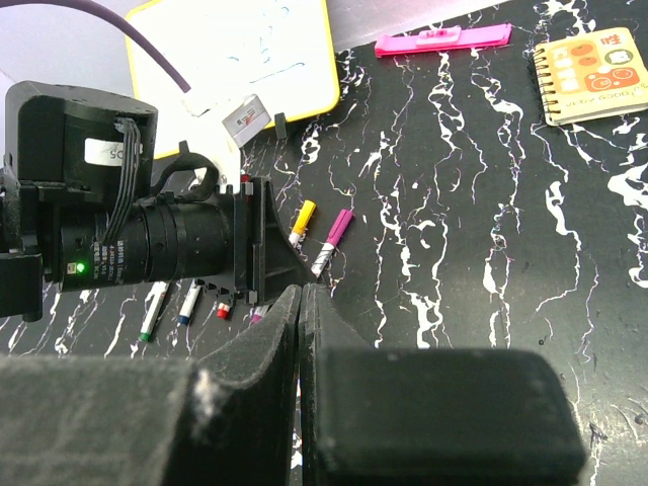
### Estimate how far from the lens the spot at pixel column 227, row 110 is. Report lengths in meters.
0.269 meters

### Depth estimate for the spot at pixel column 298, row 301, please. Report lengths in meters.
0.122 meters

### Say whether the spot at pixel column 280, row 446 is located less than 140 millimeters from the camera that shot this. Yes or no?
Yes

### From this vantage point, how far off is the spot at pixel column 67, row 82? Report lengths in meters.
0.710 meters

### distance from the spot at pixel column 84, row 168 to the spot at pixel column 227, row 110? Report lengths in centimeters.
10.0 centimeters

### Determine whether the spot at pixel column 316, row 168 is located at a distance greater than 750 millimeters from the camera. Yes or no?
No

